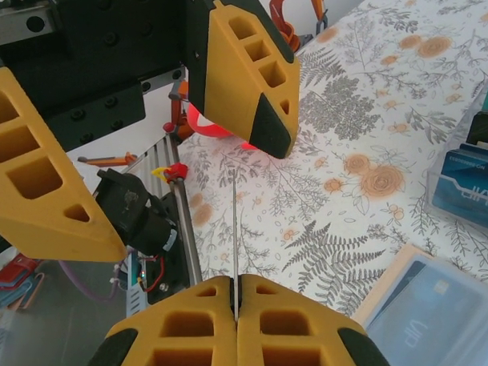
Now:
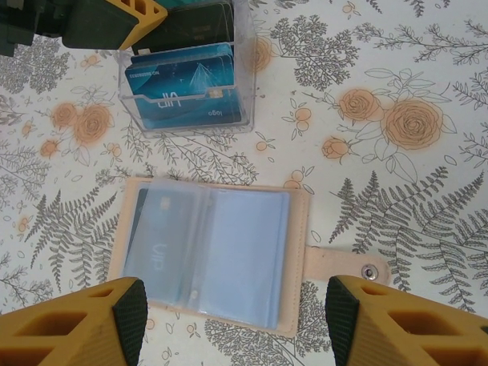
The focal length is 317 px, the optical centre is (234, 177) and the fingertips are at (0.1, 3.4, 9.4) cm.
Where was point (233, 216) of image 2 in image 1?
out of view
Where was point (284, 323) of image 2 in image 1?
out of view
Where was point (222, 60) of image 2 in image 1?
out of view
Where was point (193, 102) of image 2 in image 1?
out of view
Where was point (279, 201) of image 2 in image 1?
out of view
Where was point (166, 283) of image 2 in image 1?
[413, 363]
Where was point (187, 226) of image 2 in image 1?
[461, 323]
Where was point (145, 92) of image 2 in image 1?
[457, 177]
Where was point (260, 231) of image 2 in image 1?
out of view
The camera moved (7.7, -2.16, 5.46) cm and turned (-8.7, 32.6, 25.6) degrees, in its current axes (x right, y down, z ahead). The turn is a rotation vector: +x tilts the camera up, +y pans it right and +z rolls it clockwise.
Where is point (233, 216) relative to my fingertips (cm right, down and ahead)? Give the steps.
In image 1: out of view, so can't triangulate
Depth ≈ 24.6 cm
Right of the camera = (x - centre x) · depth / focal length = (233 - 234) · 24.6 / 317 = -0.1 cm
Down from the camera = (y - centre y) · depth / focal length = (216 - 177) · 24.6 / 317 = 3.0 cm
From the fingertips = (right, down, depth) - fingertips = (-0.1, 3.0, 24.6) - (0.1, 3.4, 9.4) = (-0.2, -0.4, 15.2) cm
Would the fingertips close on that exact spot? no
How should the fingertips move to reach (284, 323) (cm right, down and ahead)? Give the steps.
In image 1: out of view, so can't triangulate
Depth ≈ 22.0 cm
Right of the camera = (x - centre x) · depth / focal length = (284 - 234) · 22.0 / 317 = 3.5 cm
Down from the camera = (y - centre y) · depth / focal length = (323 - 177) · 22.0 / 317 = 10.1 cm
From the fingertips = (right, down, depth) - fingertips = (3.5, 10.1, 22.0) - (0.1, 3.4, 9.4) = (3.4, 6.7, 12.6) cm
Would the fingertips close on that exact spot? no
